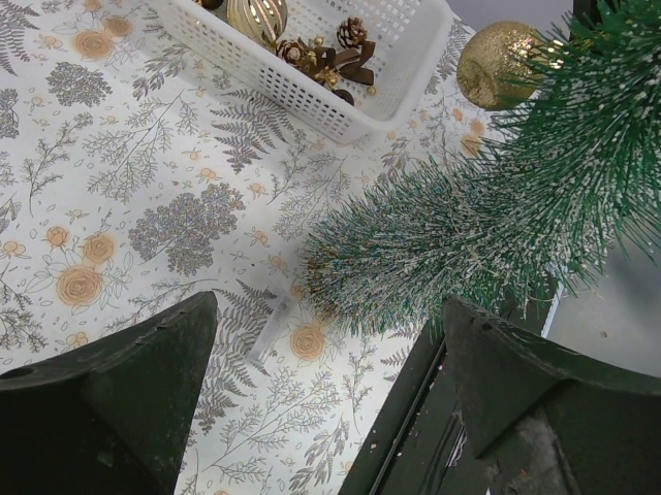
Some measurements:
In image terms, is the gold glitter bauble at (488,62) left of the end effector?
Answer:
no
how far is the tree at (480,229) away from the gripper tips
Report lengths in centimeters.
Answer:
10.6 cm
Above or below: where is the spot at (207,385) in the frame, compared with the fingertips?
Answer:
below
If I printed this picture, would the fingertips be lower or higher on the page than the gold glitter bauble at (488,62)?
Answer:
lower
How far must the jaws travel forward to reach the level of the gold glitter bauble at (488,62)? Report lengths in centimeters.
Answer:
9.2 cm
